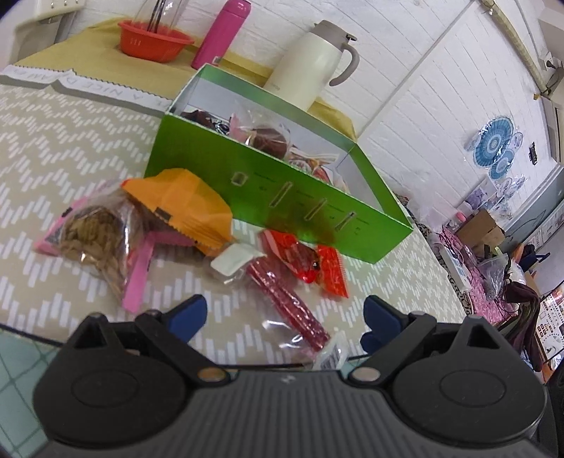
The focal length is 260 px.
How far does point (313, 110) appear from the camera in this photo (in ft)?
2.30

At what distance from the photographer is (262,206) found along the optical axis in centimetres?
22.1

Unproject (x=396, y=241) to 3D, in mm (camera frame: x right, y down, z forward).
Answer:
(122, 8, 287)

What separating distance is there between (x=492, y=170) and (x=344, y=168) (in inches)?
48.91

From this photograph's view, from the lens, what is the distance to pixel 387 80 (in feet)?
2.23

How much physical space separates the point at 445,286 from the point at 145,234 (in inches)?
19.21

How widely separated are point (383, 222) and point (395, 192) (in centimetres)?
90.1

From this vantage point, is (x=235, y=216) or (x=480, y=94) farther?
(x=480, y=94)

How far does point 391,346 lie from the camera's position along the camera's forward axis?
0.07 metres

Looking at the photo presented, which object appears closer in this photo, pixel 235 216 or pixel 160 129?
pixel 160 129

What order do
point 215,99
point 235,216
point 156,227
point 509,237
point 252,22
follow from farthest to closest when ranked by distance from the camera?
point 509,237 → point 252,22 → point 215,99 → point 235,216 → point 156,227

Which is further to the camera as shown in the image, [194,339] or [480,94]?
[480,94]

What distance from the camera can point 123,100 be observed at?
24.6cm

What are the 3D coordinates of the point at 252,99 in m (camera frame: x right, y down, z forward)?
(-0.055, -0.191, 0.336)

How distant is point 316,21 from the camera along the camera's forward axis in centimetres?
51.2

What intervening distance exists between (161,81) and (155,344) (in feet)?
1.38

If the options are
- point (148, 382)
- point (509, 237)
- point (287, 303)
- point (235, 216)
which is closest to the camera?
point (148, 382)

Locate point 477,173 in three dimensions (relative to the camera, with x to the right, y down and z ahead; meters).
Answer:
(0.971, -0.316, 1.089)

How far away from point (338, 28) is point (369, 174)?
0.40 metres

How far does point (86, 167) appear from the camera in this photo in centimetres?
16.0

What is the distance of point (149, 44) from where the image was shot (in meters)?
0.34

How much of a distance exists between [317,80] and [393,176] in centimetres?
58.9

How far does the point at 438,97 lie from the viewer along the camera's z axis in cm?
73.9
